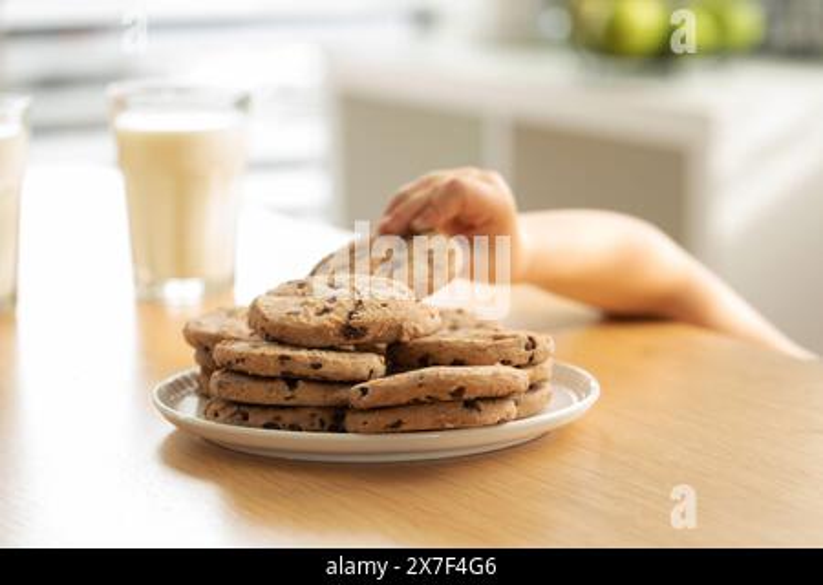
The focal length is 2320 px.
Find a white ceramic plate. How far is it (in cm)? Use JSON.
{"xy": [377, 448], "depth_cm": 99.9}
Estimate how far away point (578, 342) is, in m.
1.272
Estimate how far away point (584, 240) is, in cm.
136.5
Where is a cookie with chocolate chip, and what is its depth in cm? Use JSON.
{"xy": [341, 320], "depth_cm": 99.9}
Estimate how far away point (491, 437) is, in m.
1.005
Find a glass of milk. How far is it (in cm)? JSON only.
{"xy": [180, 183], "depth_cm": 139.1}
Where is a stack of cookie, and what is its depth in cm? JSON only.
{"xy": [368, 351], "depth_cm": 101.4}
